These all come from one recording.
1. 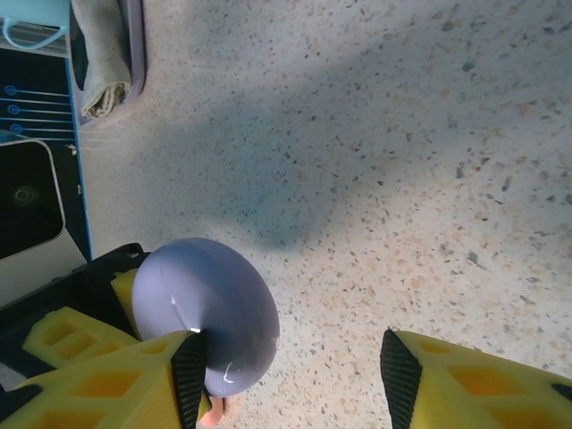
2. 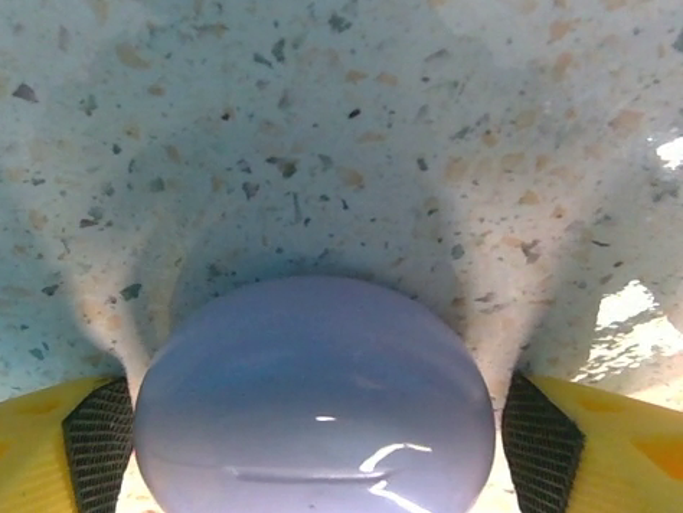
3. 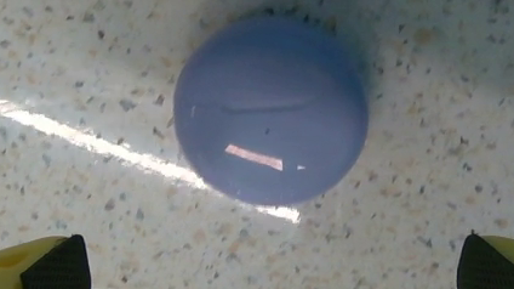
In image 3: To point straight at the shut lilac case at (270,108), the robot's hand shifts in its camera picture up.
